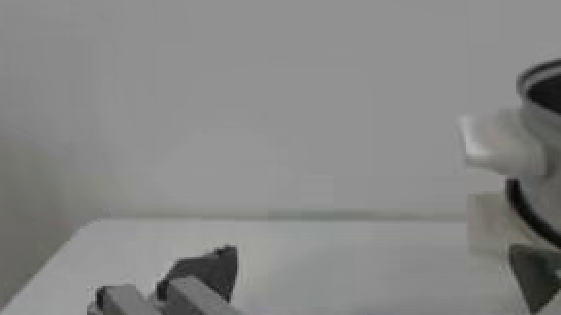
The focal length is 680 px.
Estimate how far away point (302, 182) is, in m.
0.76
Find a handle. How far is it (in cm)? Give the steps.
Position in the image: (502, 149)
Opposite edges: (465, 152), (538, 141)
Size in pixels = √((538 - 465)² + (152 - 141)²) = 74 px
Real size ≈ 4.2 cm
Depth = focal length × real size / size in pixels = 680 × 4.2 / 74 = 38.6 cm
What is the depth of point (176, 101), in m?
0.74
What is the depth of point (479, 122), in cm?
43.2
